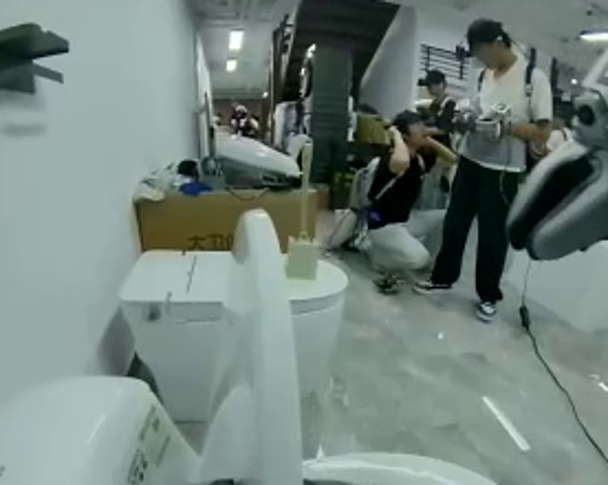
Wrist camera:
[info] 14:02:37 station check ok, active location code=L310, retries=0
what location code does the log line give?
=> the log line gives the location code L310.
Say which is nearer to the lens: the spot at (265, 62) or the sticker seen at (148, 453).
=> sticker seen at (148, 453)
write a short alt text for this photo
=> white toilets in a room with a grey floor, with a few people in the background near a cardboard box.
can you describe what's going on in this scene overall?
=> it's an indoor space with white toilets up close and a cardboard box with things piled on it behind them. a person in a dark cap and light t-shirt stands looking down at something in their hands, while someone next to them crouches with their arms raised to their head. part of a grey and black device shows at the right edge, and a black cable runs across the floor.
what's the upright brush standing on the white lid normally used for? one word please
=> cleaning
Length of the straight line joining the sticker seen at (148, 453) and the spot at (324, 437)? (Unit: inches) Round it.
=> 33
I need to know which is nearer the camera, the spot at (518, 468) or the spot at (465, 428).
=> spot at (518, 468)
